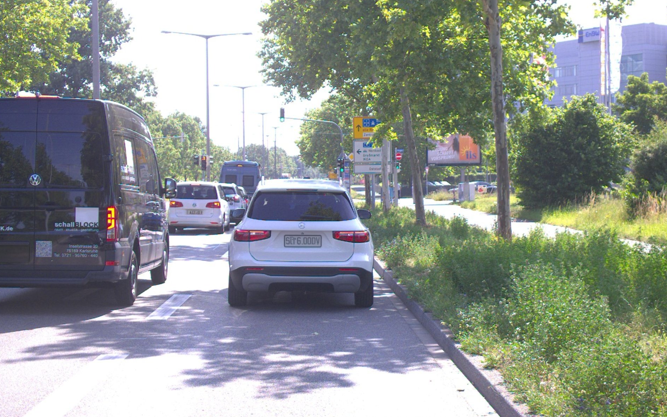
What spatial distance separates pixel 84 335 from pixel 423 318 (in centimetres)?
413

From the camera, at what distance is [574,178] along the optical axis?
169 ft

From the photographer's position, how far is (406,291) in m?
17.1

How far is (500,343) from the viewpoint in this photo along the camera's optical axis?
10.2 m

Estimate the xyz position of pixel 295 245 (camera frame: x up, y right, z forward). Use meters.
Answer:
(-0.43, -0.45, 14.34)

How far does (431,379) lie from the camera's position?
9.75m

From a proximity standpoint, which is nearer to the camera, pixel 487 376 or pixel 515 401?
pixel 515 401

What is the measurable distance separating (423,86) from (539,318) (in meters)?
24.3

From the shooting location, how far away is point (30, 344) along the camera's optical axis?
1154 cm

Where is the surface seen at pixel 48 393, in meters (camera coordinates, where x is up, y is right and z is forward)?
(-1.35, -2.09, 8.86)

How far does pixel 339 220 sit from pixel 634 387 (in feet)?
27.0

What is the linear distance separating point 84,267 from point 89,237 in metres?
0.35

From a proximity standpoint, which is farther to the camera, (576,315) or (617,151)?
(617,151)

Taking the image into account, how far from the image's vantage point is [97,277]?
44.7ft

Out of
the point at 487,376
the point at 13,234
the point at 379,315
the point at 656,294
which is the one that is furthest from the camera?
the point at 379,315

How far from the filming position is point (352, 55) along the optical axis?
51.5 m

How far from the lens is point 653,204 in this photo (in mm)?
37819

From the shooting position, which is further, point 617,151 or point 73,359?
point 617,151

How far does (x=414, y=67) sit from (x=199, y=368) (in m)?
24.6

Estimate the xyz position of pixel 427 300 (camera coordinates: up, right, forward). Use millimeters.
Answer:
(-1108, 1140, 14671)

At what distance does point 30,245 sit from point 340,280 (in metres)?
3.61

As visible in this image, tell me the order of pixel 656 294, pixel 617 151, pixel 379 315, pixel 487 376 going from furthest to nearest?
pixel 617 151
pixel 379 315
pixel 656 294
pixel 487 376

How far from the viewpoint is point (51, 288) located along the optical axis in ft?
44.3
